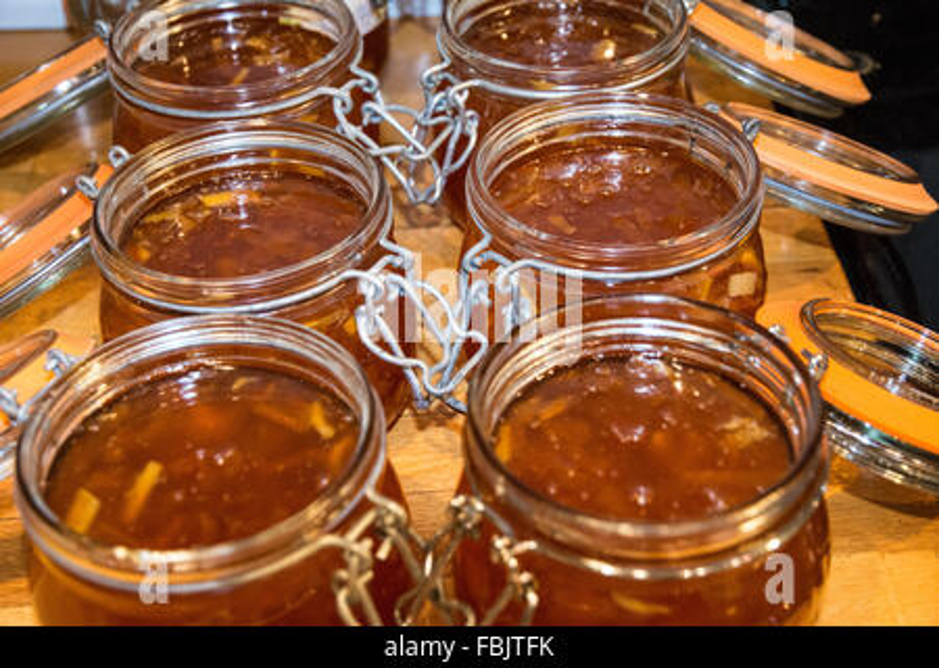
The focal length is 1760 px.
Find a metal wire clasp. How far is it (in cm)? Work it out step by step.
Position in the image: (428, 322)
Edge pixels: (374, 266), (464, 410)
Size in pixels = sqrt((464 - 374)^2 + (410 - 266)^2) = 170 px
Physical size: about 5.0 cm
Distance = focal length * physical size / size in pixels = 1760 * 5.0 / 170 = 51.8 cm
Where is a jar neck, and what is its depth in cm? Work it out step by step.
Position in the image: (170, 358)
Edge pixels: (15, 491), (378, 403)
Size in pixels = sqrt((378 - 15)^2 + (491 - 403)^2) = 374 px
Physical size: about 9.9 cm
Distance = focal length * physical size / size in pixels = 1760 * 9.9 / 374 = 46.6 cm
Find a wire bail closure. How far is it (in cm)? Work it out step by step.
Position in the image: (416, 140)
Edge pixels: (320, 88), (466, 161)
Size in pixels = sqrt((466 - 320)^2 + (161 - 88)^2) = 163 px
Physical size: about 5.6 cm
Distance = focal length * physical size / size in pixels = 1760 * 5.6 / 163 = 60.5 cm
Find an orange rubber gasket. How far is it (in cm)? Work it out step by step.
Position in the image: (839, 176)
Edge pixels: (723, 115), (935, 209)
Size in pixels = sqrt((935 - 723)^2 + (209 - 115)^2) = 232 px
Physical size: about 7.7 cm
Distance = focal length * physical size / size in pixels = 1760 * 7.7 / 232 = 58.4 cm
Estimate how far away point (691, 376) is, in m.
0.490
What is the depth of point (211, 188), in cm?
56.8
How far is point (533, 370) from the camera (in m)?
0.485
